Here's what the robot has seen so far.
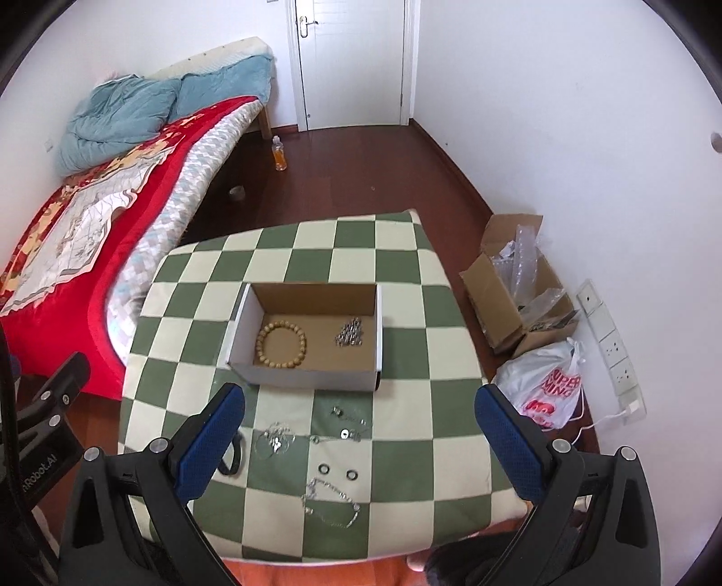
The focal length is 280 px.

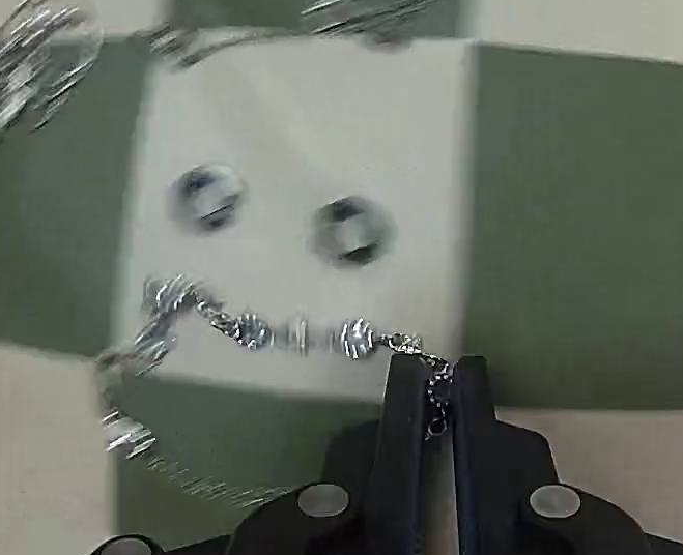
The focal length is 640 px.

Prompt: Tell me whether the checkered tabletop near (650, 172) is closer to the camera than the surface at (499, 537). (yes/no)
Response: No

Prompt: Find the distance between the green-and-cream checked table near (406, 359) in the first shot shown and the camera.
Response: The scene depth at the green-and-cream checked table near (406, 359) in the first shot shown is 377 millimeters.

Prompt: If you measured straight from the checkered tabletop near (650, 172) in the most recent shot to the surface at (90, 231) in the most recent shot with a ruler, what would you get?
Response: As the crow flies, the checkered tabletop near (650, 172) in the most recent shot to the surface at (90, 231) in the most recent shot is 131 millimeters.

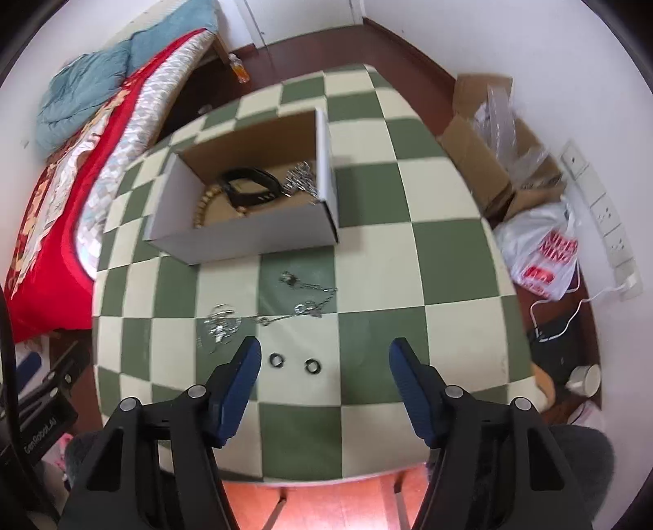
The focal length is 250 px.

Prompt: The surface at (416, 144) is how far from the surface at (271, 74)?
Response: Taking depth into account, the surface at (271, 74) and the surface at (416, 144) are 1517 millimeters apart.

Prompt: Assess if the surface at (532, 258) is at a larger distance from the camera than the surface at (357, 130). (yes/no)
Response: Yes

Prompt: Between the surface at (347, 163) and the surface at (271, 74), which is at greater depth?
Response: Out of the surface at (347, 163) and the surface at (271, 74), the one further from the camera is the surface at (271, 74).

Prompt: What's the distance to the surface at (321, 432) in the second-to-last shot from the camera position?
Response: The surface at (321, 432) in the second-to-last shot lies at roughly 135 millimeters from the camera.

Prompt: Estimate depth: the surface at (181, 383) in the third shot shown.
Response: Seen from the camera, the surface at (181, 383) in the third shot shown lies at a depth of 227 millimeters.

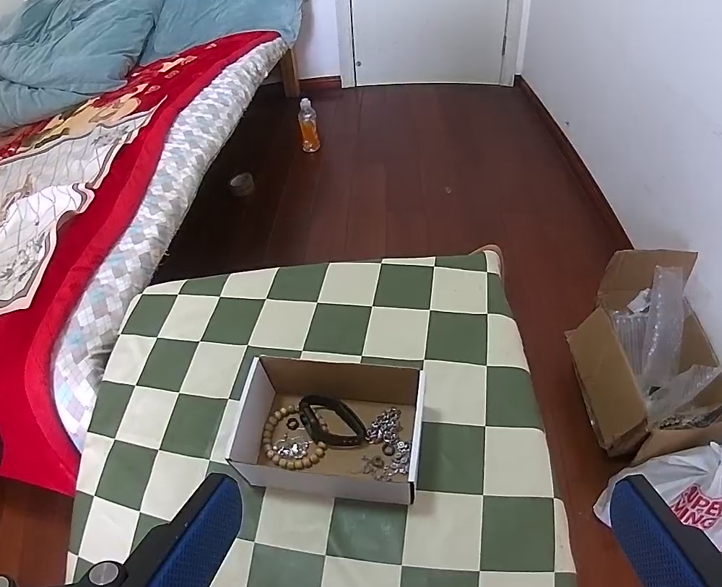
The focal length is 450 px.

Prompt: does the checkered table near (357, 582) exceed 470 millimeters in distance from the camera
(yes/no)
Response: No

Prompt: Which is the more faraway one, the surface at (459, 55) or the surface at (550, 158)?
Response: Of the surface at (459, 55) and the surface at (550, 158), the more distant from the viewpoint is the surface at (459, 55).

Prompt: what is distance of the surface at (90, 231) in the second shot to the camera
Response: The estimated depth of the surface at (90, 231) in the second shot from the camera is 147 millimeters.

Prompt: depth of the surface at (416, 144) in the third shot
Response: The distance from the camera to the surface at (416, 144) in the third shot is 258 millimeters.

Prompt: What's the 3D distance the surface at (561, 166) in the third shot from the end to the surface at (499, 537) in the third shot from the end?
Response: The surface at (561, 166) in the third shot from the end and the surface at (499, 537) in the third shot from the end are 85 millimeters apart.

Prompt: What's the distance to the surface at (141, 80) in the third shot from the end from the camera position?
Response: The distance from the camera to the surface at (141, 80) in the third shot from the end is 148 millimeters.

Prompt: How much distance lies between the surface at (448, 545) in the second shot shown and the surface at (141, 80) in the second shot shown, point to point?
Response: The distance from the surface at (448, 545) in the second shot shown to the surface at (141, 80) in the second shot shown is 129 millimeters.

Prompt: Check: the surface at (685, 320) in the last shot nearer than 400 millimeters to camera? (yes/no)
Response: No

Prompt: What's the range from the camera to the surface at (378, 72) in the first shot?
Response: The image puts the surface at (378, 72) in the first shot at a depth of 1618 millimeters.

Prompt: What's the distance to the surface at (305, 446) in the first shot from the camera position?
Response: The camera sees the surface at (305, 446) in the first shot at a depth of 310 millimeters.

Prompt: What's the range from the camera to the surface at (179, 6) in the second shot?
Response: From the lens, the surface at (179, 6) in the second shot is about 148 millimeters away.

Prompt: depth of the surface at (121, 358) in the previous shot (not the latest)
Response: The depth of the surface at (121, 358) in the previous shot (not the latest) is 254 millimeters.

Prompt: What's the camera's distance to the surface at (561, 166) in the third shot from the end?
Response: Seen from the camera, the surface at (561, 166) in the third shot from the end lies at a depth of 132 millimeters.

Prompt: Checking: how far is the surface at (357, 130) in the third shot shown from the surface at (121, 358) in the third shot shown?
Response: Between the surface at (357, 130) in the third shot shown and the surface at (121, 358) in the third shot shown, the distance is 449 millimeters.

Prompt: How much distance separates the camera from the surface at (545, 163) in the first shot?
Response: The surface at (545, 163) in the first shot has a depth from the camera of 732 millimeters.

